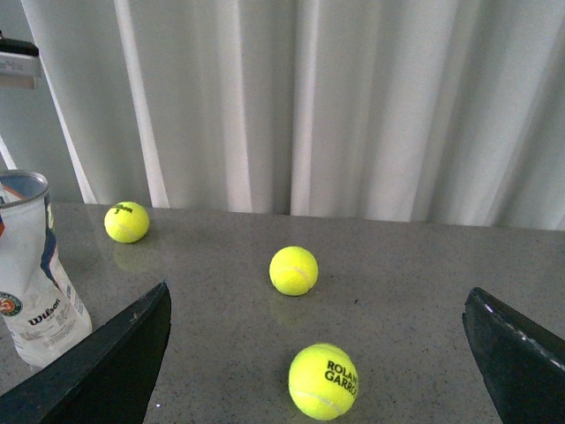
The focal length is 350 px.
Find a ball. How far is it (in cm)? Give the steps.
Location: (322, 374)
Edges: (292, 397), (354, 365)
Span in pixels = √((354 − 292)² + (397 − 365)²) = 70 px
True span ≈ 6.6 cm
Distance = focal length × true span / span in pixels = 350 × 6.6 / 70 = 33.0 cm
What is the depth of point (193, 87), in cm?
60.0
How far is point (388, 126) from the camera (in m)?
0.60
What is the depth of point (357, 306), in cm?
48.3
